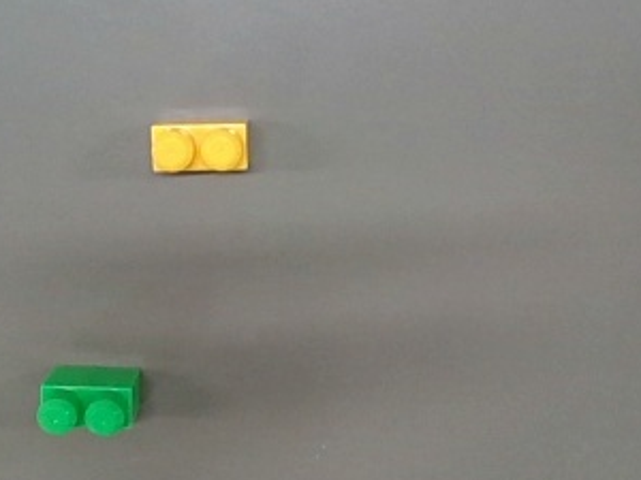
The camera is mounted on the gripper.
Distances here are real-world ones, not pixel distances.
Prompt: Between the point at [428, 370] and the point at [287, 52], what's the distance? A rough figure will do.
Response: Roughly 10 inches.

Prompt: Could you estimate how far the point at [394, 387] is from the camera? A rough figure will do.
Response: The depth is 25 inches.

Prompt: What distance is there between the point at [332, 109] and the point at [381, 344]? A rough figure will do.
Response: It's about 7 inches.

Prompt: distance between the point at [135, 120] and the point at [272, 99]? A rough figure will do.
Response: My estimate is 4 inches.

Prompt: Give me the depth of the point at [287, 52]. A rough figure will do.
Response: It's 22 inches away.

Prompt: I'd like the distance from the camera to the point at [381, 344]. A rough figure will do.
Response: 25 inches from the camera.

